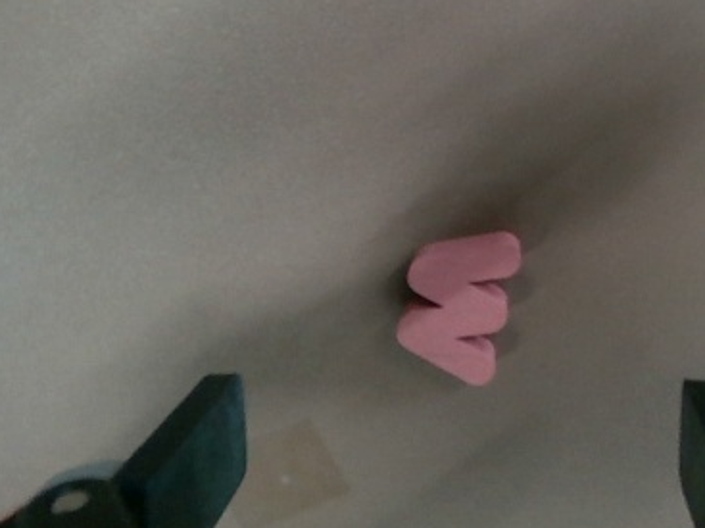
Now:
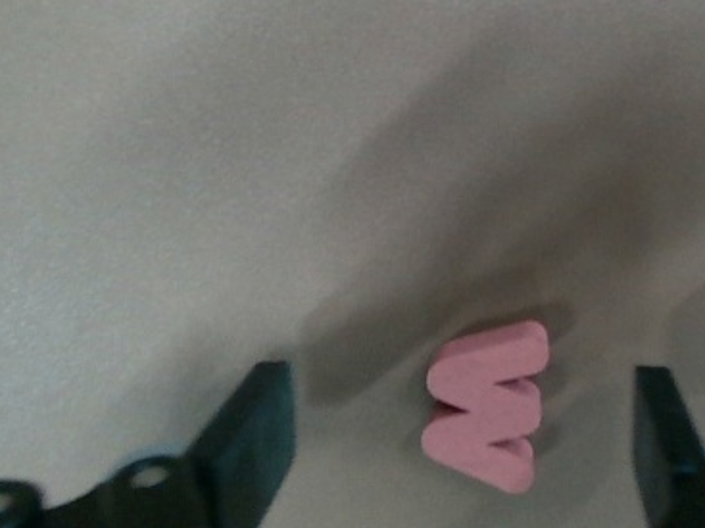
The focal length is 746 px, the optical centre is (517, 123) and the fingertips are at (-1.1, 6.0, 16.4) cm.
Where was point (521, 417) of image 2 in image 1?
[489, 317]
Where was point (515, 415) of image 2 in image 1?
[484, 314]
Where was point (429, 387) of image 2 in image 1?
[409, 281]
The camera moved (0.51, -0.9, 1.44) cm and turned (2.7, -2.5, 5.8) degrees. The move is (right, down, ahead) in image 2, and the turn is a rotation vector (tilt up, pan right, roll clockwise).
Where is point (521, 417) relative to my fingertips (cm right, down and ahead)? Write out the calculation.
Same point in image 1: (489, 317)
Lens distortion: small
With the camera's turn undone = (489, 317) rotated by (-2.7, 2.5, -5.8) degrees = (543, 355)
Shift in y = 355 - 417 = -62 px
Pixels from centre = 355 - 123 = 232 px
Depth = (focal length × move down - pixels from centre × move ahead) / shift = (746 × (-0.9) - 232 × 1.44) / (-62) = (-671.4 - 334.08) / (-62) = -1005.48 / (-62) = 16.2 cm
Right of the camera = (x - centre x) × depth / focal length = (521 - 517) × 16.2 / 746 = 0.1 cm
Down from the camera = (y - centre y) × depth / focal length = (417 - 123) × 16.2 / 746 = 6.4 cm
Offset = (right, down, depth) - fingertips = (0.1, 6.4, 16.2) - (-1.1, 6.0, 16.4) = (1.2, 0.4, -0.2) cm
Would closing now pinch that exact spot? yes
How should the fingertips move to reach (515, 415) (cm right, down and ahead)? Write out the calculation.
Same point in image 1: (484, 314)
Lens distortion: small
With the camera's turn undone = (484, 314) rotated by (-2.7, 2.5, -5.8) degrees = (538, 353)
Shift in y = 353 - 415 = -62 px
Pixels from centre = 353 - 123 = 230 px
Depth = (focal length × move down - pixels from centre × move ahead) / shift = (746 × (-0.9) - 230 × 1.44) / (-62) = (-671.4 - 331.2) / (-62) = -1002.6 / (-62) = 16.2 cm
Right of the camera = (x - centre x) × depth / focal length = (515 - 517) × 16.2 / 746 = 0.0 cm
Down from the camera = (y - centre y) × depth / focal length = (415 - 123) × 16.2 / 746 = 6.3 cm
Offset = (right, down, depth) - fingertips = (0.0, 6.3, 16.2) - (-1.1, 6.0, 16.4) = (1.1, 0.3, -0.2) cm
Would closing now pinch that exact spot? yes
